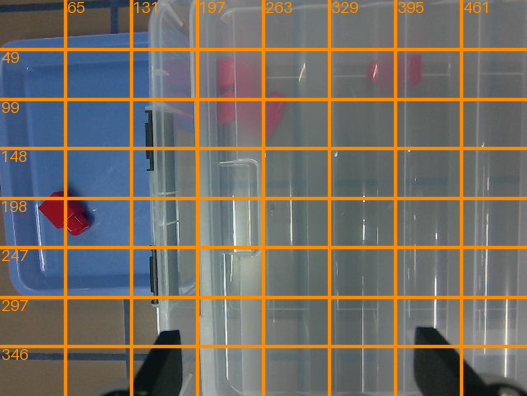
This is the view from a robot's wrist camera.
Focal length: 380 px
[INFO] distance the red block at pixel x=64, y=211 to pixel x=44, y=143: 9.9 centimetres
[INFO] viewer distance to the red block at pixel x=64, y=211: 47.9 centimetres
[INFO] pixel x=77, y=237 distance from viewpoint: 51.1 centimetres
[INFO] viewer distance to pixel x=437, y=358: 12.4 centimetres
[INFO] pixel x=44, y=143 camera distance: 50.2 centimetres
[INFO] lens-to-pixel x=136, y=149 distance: 49.9 centimetres
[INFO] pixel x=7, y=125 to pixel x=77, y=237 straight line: 16.2 centimetres
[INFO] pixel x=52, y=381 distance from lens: 52.9 centimetres
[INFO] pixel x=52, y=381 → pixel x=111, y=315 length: 12.9 centimetres
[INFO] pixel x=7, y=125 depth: 47.2 centimetres
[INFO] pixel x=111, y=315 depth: 51.8 centimetres
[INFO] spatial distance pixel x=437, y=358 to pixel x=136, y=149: 45.3 centimetres
